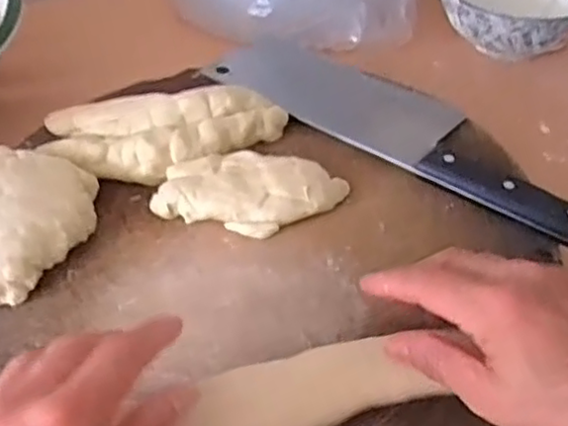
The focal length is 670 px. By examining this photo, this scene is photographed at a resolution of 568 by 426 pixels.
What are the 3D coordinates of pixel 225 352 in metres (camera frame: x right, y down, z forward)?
(-0.031, 0.073, 0.352)

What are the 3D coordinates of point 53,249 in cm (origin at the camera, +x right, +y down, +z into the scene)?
(-12.6, 2.1, 38.4)

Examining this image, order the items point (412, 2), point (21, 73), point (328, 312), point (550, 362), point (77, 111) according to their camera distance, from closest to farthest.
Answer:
1. point (550, 362)
2. point (328, 312)
3. point (77, 111)
4. point (412, 2)
5. point (21, 73)

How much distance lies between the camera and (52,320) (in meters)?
0.375

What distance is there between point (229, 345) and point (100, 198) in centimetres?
14.4

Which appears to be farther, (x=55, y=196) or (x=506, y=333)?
(x=55, y=196)

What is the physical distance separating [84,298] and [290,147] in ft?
0.546

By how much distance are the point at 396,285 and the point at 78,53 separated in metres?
0.478

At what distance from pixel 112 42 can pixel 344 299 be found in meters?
0.416

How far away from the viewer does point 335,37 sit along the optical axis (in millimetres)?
575

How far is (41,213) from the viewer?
38.9cm

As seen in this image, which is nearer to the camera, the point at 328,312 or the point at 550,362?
the point at 550,362

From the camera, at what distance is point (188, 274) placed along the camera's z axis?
0.391 meters

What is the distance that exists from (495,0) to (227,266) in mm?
400

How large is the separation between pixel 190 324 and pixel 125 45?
0.392 metres

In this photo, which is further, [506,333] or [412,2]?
[412,2]

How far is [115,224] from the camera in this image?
0.421 m

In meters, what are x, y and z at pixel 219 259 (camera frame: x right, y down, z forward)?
(-0.037, 0.028, 0.396)

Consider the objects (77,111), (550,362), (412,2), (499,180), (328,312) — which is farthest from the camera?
(412,2)

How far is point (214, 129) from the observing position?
444 millimetres

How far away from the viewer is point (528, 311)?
0.861ft

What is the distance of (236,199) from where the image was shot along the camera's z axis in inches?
15.95

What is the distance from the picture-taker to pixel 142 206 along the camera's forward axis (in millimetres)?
431
